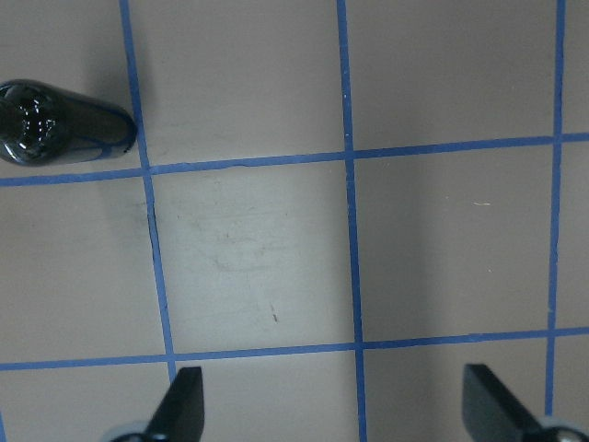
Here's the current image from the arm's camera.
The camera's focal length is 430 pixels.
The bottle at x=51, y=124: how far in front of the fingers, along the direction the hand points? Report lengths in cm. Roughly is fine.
20 centimetres
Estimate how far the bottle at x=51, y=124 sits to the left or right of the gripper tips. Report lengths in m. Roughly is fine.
0.21 metres to the left
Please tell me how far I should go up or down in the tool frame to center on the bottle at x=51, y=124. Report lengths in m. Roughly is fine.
0.12 metres up
